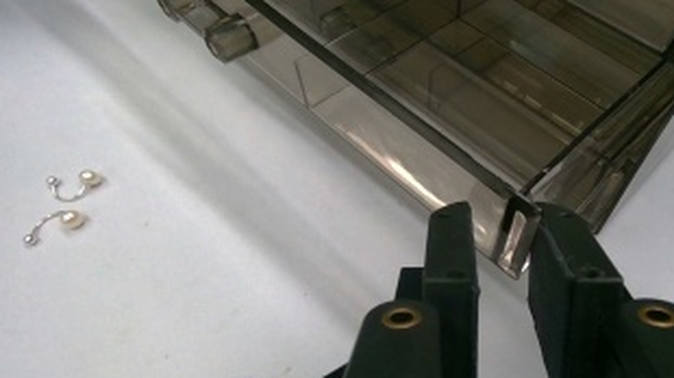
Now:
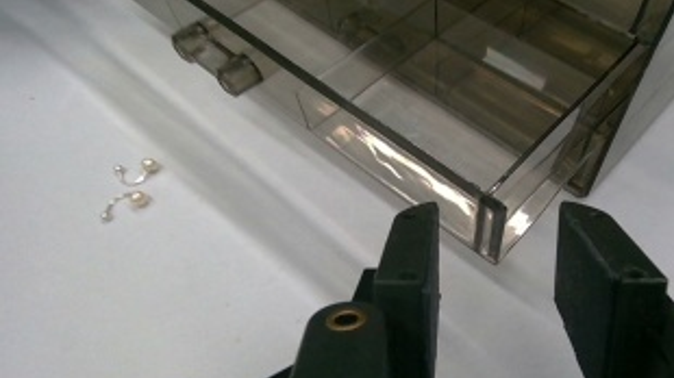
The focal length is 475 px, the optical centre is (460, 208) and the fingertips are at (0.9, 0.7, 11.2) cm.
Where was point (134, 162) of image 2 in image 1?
[72, 173]
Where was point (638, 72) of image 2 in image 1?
[670, 100]
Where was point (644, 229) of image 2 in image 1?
[660, 274]
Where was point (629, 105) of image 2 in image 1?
[660, 135]
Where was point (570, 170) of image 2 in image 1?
[579, 203]
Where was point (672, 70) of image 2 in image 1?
out of view
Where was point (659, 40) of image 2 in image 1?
out of view
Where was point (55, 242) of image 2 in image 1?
out of view
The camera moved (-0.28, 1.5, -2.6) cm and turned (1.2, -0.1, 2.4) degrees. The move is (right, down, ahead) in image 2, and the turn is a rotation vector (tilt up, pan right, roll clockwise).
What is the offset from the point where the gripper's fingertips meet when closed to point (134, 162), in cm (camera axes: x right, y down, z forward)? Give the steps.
Same point in image 1: (72, 173)
Lens distortion: small
Without the rotation = (72, 173) rotated by (-1.2, 0.1, -2.4) degrees = (73, 199)
Disparity in x = 73 - 134 = -61 px
Pixels from centre = 73 - 460 = -387 px
Depth = (focal length * move right - pixels from centre * move ahead) / disparity = (475 * (-0.28) - (-387) * (-2.6)) / (-61) = (-133 - 1006.2) / (-61) = -1139.2 / (-61) = 18.7 cm
Right of the camera: about -13.0 cm
Down from the camera: about -1.8 cm
Offset = (right, down, depth) - fingertips = (-13.0, -1.8, 18.7) - (0.9, 0.7, 11.2) = (-13.9, -2.5, 7.5) cm
Would the fingertips close on that exact spot? no
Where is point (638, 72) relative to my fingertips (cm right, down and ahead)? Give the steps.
Same point in image 1: (670, 100)
Lens distortion: small
Without the rotation = (670, 100) rotated by (-1.2, 0.1, -2.4) degrees = (666, 102)
Disparity in y = 102 - 72 = 30 px
Pixels from centre = 102 - 208 = -106 px
Depth = (focal length * move down - pixels from centre * move ahead) / disparity = (475 * 1.5 - (-106) * (-2.6)) / 30 = (712.5 - 275.6) / 30 = 436.9 / 30 = 14.6 cm
Right of the camera = (x - centre x) * depth / focal length = (638 - 460) * 14.6 / 475 = 5.5 cm
Down from the camera = (y - centre y) * depth / focal length = (72 - 208) * 14.6 / 475 = -4.2 cm
Offset = (right, down, depth) - fingertips = (5.5, -4.2, 14.6) - (0.9, 0.7, 11.2) = (4.6, -4.9, 3.4) cm
Would the fingertips close on that exact spot? no
